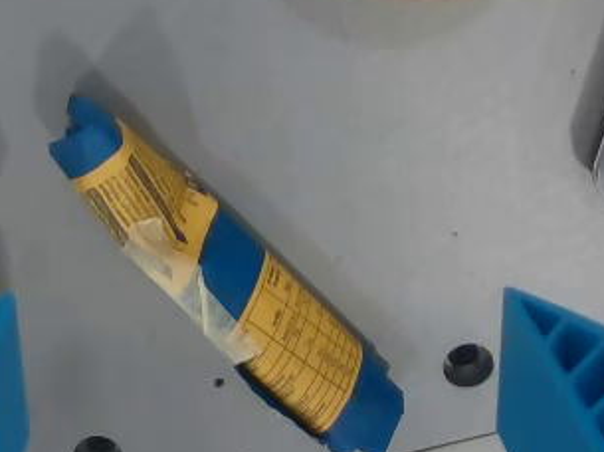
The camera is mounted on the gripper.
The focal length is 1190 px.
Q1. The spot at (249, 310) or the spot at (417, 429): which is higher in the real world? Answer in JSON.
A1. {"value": "spot at (249, 310)"}

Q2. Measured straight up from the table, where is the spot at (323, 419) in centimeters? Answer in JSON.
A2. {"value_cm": 3.6}

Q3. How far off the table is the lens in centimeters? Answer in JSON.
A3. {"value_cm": 37.8}

